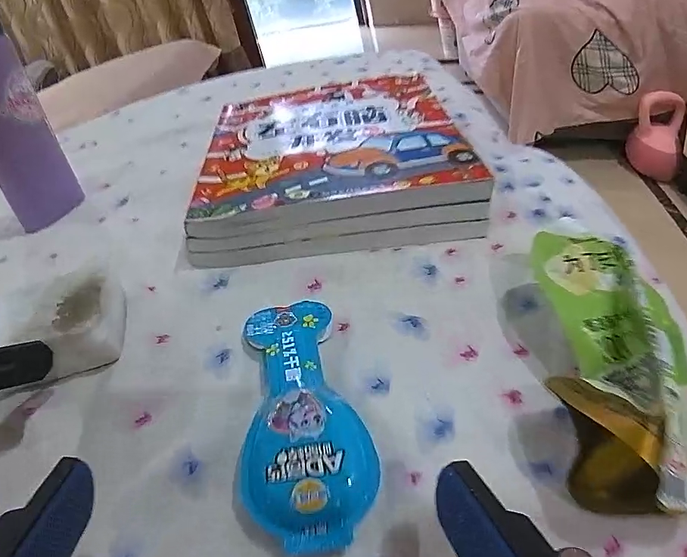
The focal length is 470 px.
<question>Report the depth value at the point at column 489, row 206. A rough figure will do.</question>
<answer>23 cm.</answer>
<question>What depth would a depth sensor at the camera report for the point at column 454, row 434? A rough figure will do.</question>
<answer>15 cm.</answer>
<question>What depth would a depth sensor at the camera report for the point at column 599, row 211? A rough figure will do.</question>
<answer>23 cm.</answer>
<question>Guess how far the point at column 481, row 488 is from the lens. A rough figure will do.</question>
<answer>10 cm.</answer>
